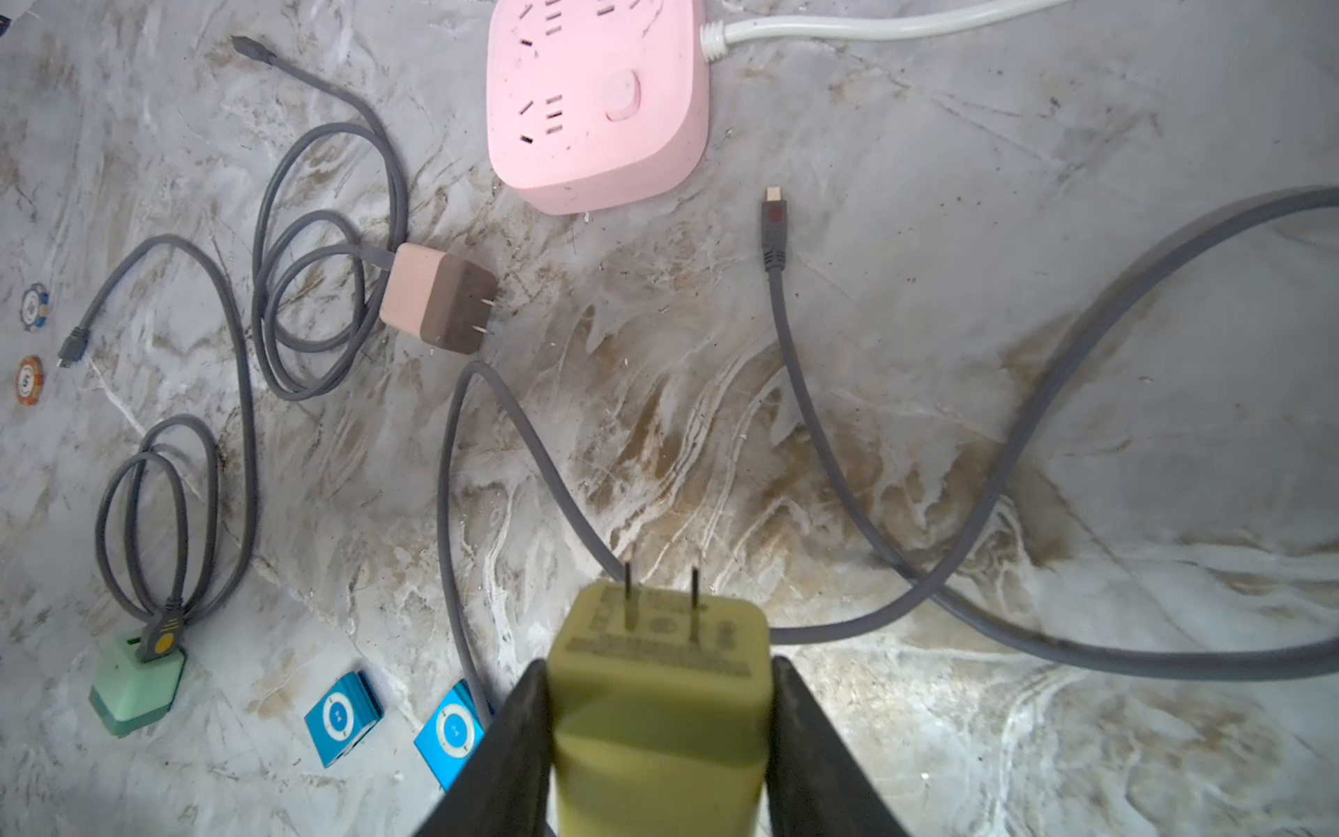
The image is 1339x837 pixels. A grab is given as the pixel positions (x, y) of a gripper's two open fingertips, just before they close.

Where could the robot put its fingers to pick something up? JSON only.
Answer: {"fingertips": [[328, 671], [370, 761]]}

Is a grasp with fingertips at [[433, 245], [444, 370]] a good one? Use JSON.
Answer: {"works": true}

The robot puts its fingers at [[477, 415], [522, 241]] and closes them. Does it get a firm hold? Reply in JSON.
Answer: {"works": false, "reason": "slips"}

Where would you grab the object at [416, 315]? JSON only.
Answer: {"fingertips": [[430, 386], [473, 220]]}

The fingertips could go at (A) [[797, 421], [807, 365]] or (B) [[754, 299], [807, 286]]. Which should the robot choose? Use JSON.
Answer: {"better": "B", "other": "too_narrow"}

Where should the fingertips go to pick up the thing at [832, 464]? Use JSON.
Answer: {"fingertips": [[754, 356], [824, 335]]}

